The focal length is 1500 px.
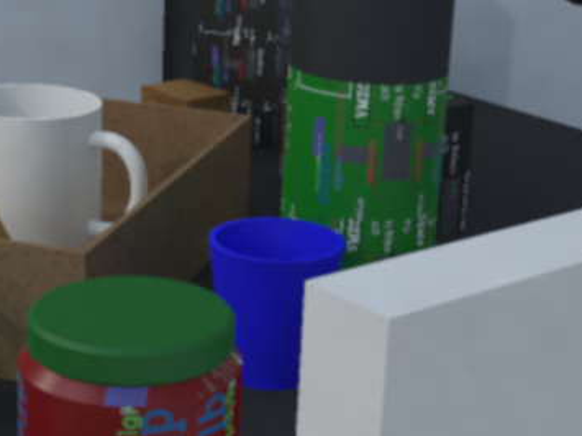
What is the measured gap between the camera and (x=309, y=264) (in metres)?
0.757

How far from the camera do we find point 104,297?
586mm

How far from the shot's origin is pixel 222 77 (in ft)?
3.992

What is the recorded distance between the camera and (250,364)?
2.564ft

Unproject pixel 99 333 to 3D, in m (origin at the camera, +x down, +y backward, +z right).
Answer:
(0.042, -0.552, -0.070)

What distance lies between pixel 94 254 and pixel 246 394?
0.107m

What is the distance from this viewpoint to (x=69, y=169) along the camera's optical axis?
909 mm

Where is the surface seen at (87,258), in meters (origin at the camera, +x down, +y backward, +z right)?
(0.020, -0.755, -0.101)

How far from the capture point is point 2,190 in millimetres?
902

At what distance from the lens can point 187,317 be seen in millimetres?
571

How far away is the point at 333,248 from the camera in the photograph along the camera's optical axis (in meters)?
0.797
